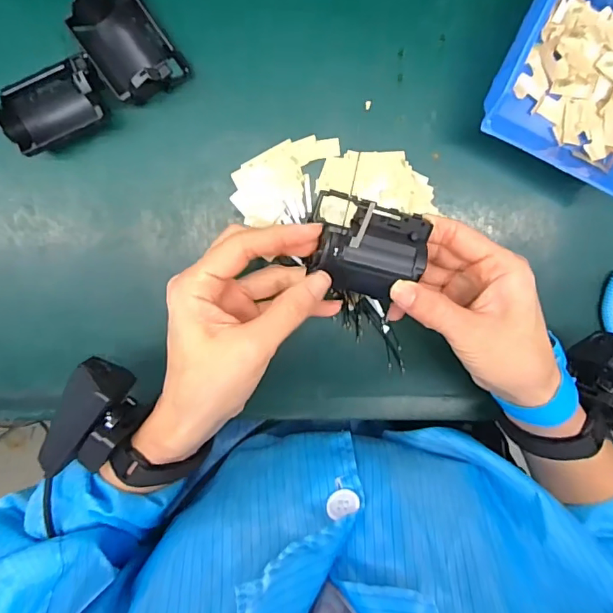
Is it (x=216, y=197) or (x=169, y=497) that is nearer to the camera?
(x=169, y=497)

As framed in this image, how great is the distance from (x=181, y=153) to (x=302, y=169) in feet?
0.302

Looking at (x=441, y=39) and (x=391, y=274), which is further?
(x=441, y=39)

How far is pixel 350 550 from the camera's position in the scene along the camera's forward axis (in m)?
0.267

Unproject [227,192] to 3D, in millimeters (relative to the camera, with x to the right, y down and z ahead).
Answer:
(-60, -87, 363)

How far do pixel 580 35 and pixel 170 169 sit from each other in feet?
1.026

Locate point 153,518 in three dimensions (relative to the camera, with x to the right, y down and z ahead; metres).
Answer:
(-0.098, 0.135, 0.304)

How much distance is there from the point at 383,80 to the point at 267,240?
0.595 feet

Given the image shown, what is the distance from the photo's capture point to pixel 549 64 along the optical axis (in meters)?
0.347

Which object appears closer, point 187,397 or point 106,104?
point 187,397

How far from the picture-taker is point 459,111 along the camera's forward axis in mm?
356

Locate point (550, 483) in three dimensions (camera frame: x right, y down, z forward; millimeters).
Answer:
(183, 133, 361)

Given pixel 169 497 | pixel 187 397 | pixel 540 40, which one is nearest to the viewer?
pixel 187 397

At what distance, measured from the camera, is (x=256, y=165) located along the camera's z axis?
13.89 inches

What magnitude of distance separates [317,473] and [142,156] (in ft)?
0.853

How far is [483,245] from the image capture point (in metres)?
0.282

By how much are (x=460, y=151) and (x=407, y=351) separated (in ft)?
0.522

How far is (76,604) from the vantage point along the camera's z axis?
0.257 metres

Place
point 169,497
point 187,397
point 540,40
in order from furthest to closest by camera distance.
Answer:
point 540,40 > point 169,497 > point 187,397

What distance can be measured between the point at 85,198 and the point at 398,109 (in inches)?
9.67

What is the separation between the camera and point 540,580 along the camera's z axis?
0.919ft

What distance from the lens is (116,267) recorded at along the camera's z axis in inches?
14.48

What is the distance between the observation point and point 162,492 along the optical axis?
1.018 feet
